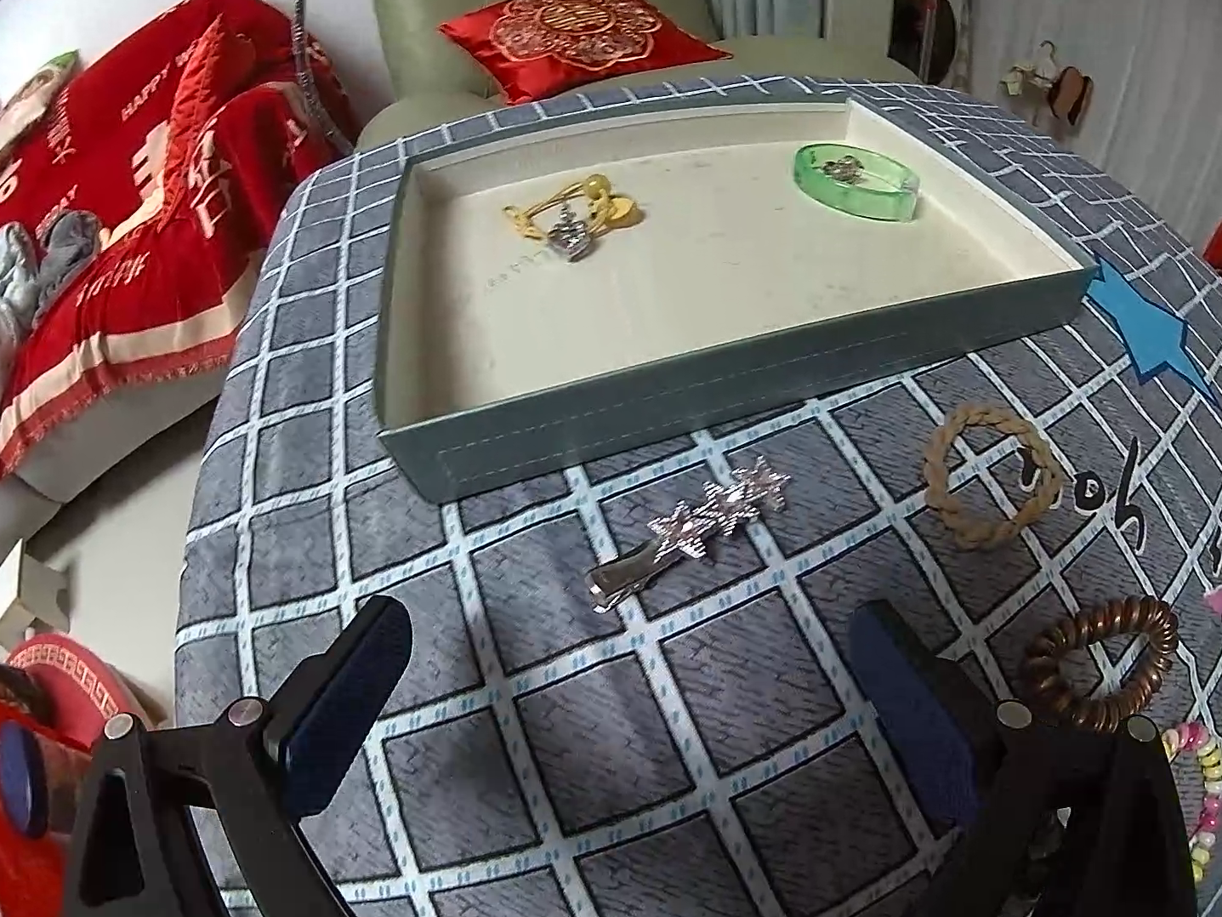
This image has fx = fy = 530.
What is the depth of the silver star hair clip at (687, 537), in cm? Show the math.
Real size ≈ 1.5 cm
Endpoints: (672, 513), (701, 558)
Size in the image = √((701 − 672)² + (558 − 513)²) = 54 px
Distance = focal length × real size ÷ size in the image = 530 × 1.5 ÷ 54 = 14.7 cm
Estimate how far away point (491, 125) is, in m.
0.354
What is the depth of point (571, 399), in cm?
12.9
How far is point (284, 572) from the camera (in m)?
0.137
